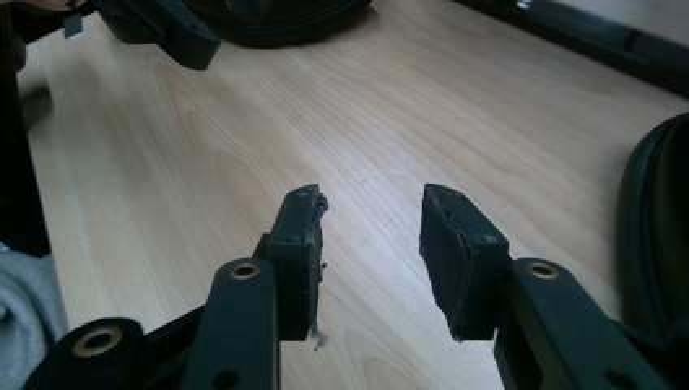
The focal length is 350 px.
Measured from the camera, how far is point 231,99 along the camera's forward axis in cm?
28.7

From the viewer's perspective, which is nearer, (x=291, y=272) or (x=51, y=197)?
(x=291, y=272)

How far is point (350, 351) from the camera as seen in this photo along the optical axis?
170 mm

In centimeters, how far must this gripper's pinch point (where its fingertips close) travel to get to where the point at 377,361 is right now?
9.0

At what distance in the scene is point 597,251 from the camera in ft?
0.577

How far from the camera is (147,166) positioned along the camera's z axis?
0.863 feet

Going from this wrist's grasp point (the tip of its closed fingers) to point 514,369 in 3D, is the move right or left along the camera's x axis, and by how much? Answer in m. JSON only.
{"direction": "right", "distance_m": 0.024}

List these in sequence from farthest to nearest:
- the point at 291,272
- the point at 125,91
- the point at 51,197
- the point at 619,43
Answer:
the point at 125,91 > the point at 51,197 > the point at 619,43 > the point at 291,272

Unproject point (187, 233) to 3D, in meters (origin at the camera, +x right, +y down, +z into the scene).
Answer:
(-0.099, 0.025, 0.224)

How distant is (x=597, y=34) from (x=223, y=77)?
287 mm

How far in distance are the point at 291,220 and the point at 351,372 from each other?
115 millimetres

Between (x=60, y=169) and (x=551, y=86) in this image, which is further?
(x=60, y=169)

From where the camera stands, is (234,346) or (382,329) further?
(382,329)

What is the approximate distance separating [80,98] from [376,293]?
33.1 centimetres

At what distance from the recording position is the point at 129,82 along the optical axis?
12.87 inches

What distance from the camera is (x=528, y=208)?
0.194 meters

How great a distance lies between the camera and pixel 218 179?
0.801 feet

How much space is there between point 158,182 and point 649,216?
285mm

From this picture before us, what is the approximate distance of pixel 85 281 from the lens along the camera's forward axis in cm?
21.8

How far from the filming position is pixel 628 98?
222 mm

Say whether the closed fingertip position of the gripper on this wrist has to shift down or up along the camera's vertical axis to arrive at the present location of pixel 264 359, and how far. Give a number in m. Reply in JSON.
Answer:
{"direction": "down", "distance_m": 0.017}

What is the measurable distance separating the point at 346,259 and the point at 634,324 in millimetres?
133

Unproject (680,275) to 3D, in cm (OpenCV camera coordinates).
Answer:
(13.0, 3.1, 13.5)

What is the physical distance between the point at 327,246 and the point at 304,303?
0.128 metres

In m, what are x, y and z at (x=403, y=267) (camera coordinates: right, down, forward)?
(0.032, 0.039, 0.189)

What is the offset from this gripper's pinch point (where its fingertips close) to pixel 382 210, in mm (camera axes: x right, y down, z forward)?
(14, 3, 97)

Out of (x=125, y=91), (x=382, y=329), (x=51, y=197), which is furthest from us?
(x=125, y=91)
